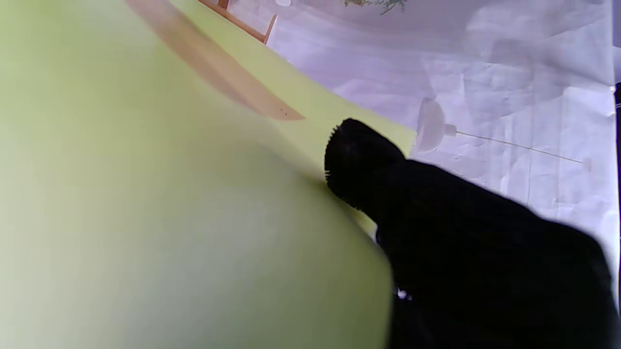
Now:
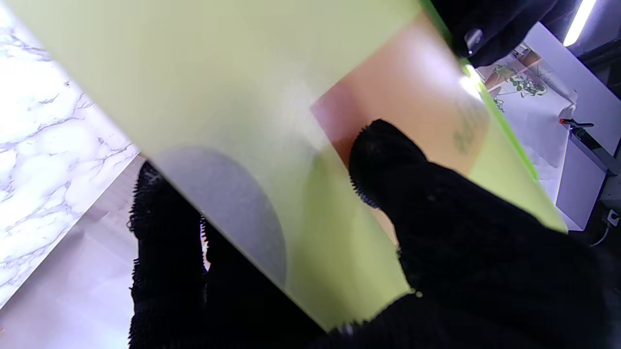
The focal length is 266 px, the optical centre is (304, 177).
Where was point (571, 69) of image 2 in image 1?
out of view
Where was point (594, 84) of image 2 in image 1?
out of view
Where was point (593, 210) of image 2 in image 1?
out of view
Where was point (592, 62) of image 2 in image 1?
out of view
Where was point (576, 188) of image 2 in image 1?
out of view
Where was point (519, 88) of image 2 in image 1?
out of view
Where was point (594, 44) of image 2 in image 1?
out of view
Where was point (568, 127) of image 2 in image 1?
out of view
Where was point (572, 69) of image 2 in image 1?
out of view
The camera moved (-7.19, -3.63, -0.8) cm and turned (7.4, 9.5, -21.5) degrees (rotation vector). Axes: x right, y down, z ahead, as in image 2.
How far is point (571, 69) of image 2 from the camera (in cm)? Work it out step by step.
Same point in image 1: out of view, so can't triangulate
Depth by eye ≈ 177.8 cm
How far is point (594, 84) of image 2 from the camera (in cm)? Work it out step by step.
Same point in image 1: out of view, so can't triangulate
Depth by eye ≈ 180.4 cm
